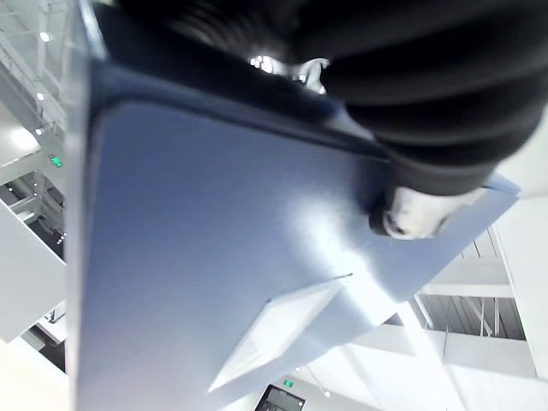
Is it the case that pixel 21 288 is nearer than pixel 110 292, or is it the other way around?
pixel 110 292

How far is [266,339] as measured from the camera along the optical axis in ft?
0.415

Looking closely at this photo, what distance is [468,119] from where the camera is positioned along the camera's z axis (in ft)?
0.148

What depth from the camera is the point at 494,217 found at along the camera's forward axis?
158 millimetres

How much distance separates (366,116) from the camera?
57mm

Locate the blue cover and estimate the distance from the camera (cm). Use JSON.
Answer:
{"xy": [214, 240], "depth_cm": 6.6}

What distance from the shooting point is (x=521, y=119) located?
4.3cm

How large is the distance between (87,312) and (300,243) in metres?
0.060

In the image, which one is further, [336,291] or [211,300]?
[336,291]

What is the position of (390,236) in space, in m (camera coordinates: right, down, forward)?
(0.041, 0.009, 0.097)

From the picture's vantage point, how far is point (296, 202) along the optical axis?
0.068 m

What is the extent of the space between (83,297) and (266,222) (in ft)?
0.157

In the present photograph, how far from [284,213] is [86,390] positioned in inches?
3.99

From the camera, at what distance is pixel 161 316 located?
0.080m

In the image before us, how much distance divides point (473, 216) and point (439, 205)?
93 mm

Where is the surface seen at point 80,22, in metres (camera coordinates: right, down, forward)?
(-0.035, -0.033, 0.045)

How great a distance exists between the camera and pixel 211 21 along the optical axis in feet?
0.178

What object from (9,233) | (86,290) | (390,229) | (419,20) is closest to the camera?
(419,20)
